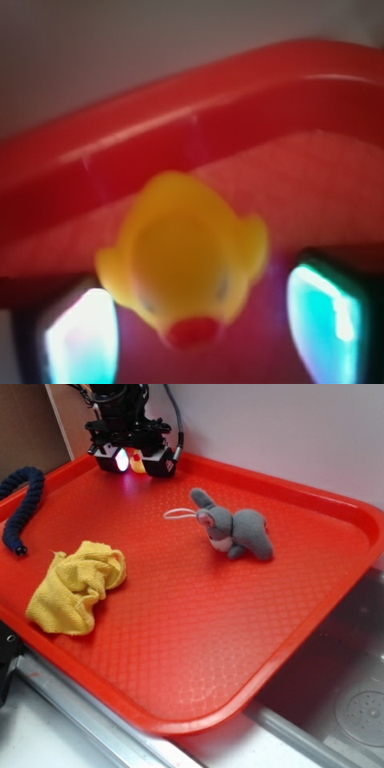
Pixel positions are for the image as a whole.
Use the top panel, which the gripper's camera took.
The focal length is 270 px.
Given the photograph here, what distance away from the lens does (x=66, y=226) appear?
6.6 centimetres

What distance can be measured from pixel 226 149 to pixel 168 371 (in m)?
0.057

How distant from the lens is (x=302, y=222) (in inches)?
2.66

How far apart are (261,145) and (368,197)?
0.106ft

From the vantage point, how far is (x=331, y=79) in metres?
0.061

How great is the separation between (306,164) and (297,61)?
1.02 inches

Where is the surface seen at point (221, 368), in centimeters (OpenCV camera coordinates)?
(0.7, 4.4, 6.3)

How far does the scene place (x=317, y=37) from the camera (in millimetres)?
63

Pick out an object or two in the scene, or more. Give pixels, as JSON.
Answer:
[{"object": "yellow duck", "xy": [185, 256]}]

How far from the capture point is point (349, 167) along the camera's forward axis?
7.0 centimetres

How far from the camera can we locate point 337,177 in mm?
69

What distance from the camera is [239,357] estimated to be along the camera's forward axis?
63 millimetres

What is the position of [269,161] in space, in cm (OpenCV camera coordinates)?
(2.0, -0.8, 7.0)

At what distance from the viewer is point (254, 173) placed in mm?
69
